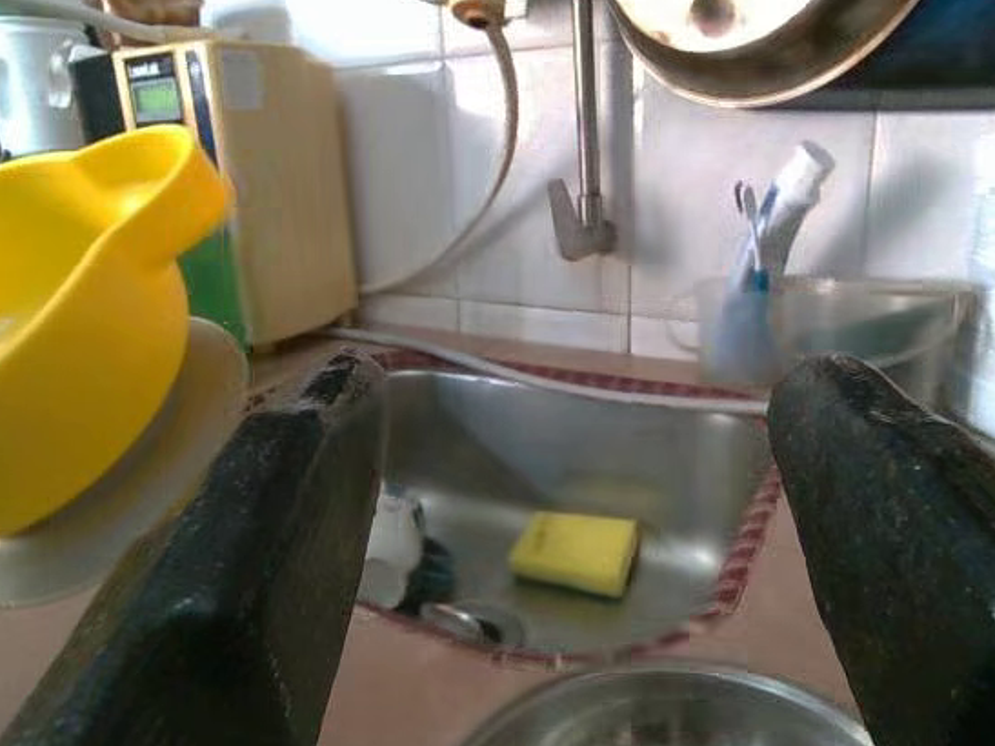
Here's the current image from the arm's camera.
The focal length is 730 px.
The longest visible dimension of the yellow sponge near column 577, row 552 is 9.4 cm.
